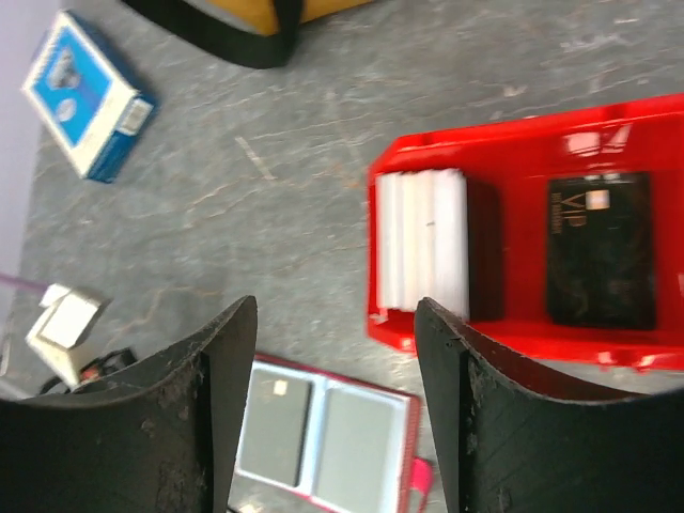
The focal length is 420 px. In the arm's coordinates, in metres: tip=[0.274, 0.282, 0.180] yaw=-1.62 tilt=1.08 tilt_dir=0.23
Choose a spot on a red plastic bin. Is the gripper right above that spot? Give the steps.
Red plastic bin: pixel (516, 155)
Spot straight below the gripper: (445, 308)
Error right in the picture ≈ 0.058 m
Error up in the picture ≈ 0.083 m
Picture right, in the arm's axes = (cos(yaw), sin(yaw)) = (cos(-1.62), sin(-1.62)) = (-0.049, -0.999)
Picture up, in the arm's axes = (-sin(yaw), cos(yaw)) = (0.999, -0.049)
Move = error right * picture right + error up * picture up = 0.058 * (-0.049, -0.999) + 0.083 * (0.999, -0.049) = (0.080, -0.062) m
Target = tip + move = (0.274, 0.282) + (0.080, -0.062) = (0.354, 0.220) m
Length of the move = sqrt(0.080^2 + (-0.062)^2) = 0.101 m
Lined up (within 0.02 m)? 0.101 >= 0.02, so no
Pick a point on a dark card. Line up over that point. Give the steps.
Dark card: pixel (600, 264)
Spot straight below the gripper: (445, 308)
Error right in the picture ≈ 0.096 m
Error up in the picture ≈ 0.024 m
Picture right, in the arm's axes = (cos(yaw), sin(yaw)) = (cos(-1.62), sin(-1.62)) = (-0.049, -0.999)
Picture up, in the arm's axes = (-sin(yaw), cos(yaw)) = (0.999, -0.049)
Move = error right * picture right + error up * picture up = 0.096 * (-0.049, -0.999) + 0.024 * (0.999, -0.049) = (0.019, -0.097) m
Target = tip + move = (0.274, 0.282) + (0.019, -0.097) = (0.293, 0.185) m
Length of the move = sqrt(0.019^2 + (-0.097)^2) = 0.099 m
Lined up before moving (within 0.02 m)? 0.099 >= 0.02, so no
